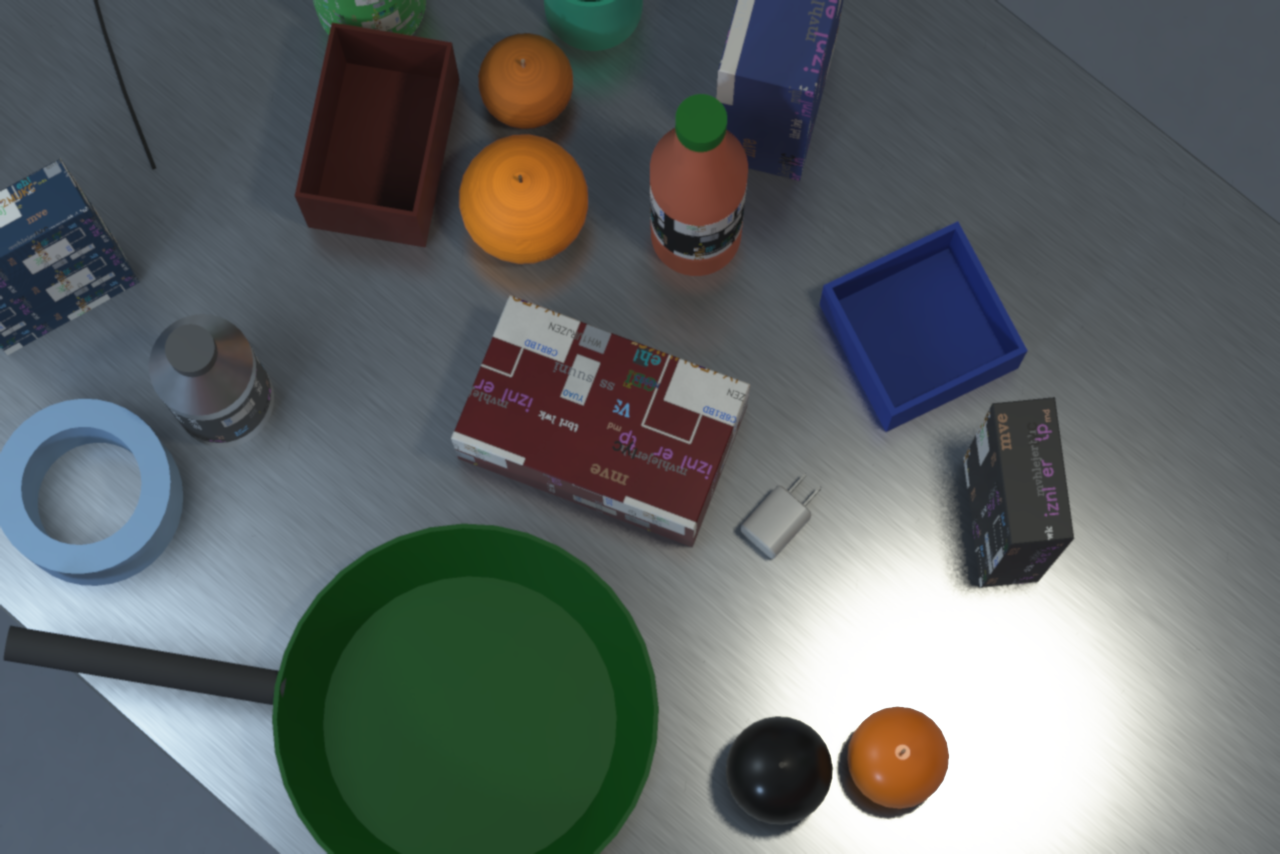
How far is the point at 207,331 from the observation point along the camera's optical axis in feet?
5.46

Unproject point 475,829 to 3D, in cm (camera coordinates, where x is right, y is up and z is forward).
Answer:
(-10.3, -25.3, 173.1)

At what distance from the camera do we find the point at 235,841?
8.772ft

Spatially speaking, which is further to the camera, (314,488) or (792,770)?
(314,488)

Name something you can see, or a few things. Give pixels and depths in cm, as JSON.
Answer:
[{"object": "ball", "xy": [779, 770], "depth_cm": 167.6}, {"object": "bin", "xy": [378, 134], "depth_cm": 183.2}]

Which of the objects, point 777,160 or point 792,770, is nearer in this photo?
point 792,770

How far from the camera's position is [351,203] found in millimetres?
1752

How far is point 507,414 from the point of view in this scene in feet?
5.67

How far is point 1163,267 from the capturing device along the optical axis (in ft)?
5.94

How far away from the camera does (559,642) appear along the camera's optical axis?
1757 mm

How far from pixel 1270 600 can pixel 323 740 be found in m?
0.61

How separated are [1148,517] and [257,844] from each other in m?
1.19

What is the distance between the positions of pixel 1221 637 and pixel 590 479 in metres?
0.42

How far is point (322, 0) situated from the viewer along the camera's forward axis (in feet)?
5.81

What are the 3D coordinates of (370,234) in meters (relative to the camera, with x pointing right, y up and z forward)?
(-0.177, 0.127, 1.811)

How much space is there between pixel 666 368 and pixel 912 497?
185mm

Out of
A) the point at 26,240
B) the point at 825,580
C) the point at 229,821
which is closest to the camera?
the point at 26,240

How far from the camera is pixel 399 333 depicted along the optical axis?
5.924ft
